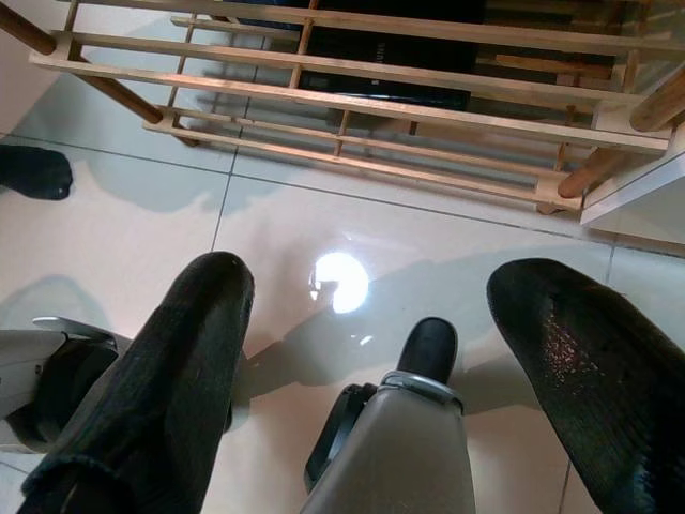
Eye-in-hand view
In the comparison between the spot at 29,105 and the spot at 337,261, the closer to the camera is the spot at 337,261.
The floor at 127,245 is at a depth of 802 millimeters.
From the look of it, the spot at 264,142 is 735 millimeters from the camera.
